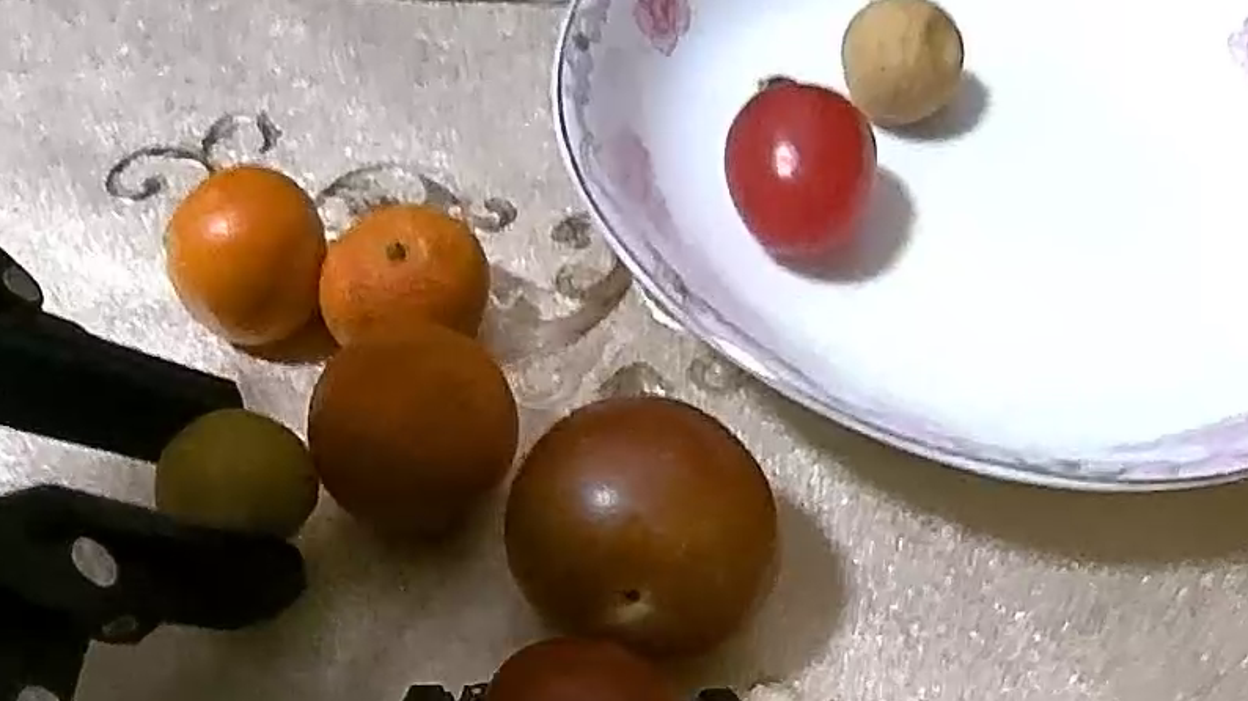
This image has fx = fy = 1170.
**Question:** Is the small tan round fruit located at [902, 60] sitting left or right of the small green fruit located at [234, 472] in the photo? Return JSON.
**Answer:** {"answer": "right"}

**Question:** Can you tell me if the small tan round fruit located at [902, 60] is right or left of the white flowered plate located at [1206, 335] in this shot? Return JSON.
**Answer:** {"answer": "left"}

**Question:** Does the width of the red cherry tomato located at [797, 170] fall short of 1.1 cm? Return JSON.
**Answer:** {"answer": false}

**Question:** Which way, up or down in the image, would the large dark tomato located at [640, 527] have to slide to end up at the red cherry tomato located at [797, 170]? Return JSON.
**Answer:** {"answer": "up"}

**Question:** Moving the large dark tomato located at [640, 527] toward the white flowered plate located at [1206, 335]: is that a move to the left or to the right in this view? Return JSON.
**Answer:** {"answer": "right"}

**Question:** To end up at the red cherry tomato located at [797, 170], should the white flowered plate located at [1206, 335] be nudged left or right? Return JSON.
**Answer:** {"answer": "left"}

